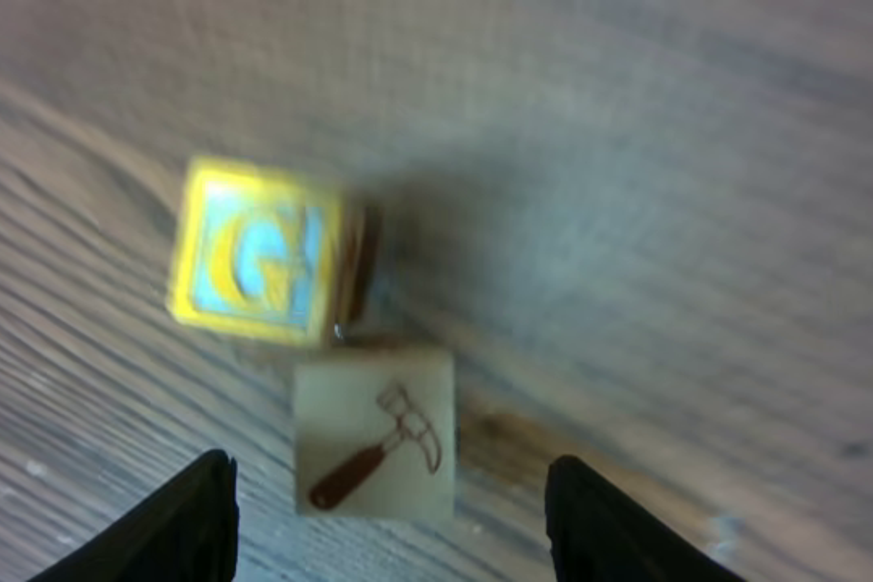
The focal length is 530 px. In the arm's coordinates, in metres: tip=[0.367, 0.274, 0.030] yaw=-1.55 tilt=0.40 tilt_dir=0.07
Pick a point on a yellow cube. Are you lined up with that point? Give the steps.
Yellow cube: pixel (270, 228)
Where the gripper would land: (403, 476)
Offset right in the image ≈ -0.025 m
Offset up in the image ≈ 0.046 m
Image right, in the arm's axes = (cos(yaw), sin(yaw)) = (cos(-1.55), sin(-1.55)) = (0.021, -1.000)
Image up, in the arm's axes = (-sin(yaw), cos(yaw)) = (1.000, 0.021)
Move = offset right × image right + offset up × image up = -0.025 × (0.021, -1.000) + 0.046 × (1.000, 0.021) = (0.045, 0.026) m
Goal = tip + move = (0.367, 0.274) + (0.045, 0.026) = (0.412, 0.300) m
Distance to move = √(0.045² + 0.026²) = 0.052 m
Lined up (within 0.02 m)? 0.052 ≥ 0.02, so no
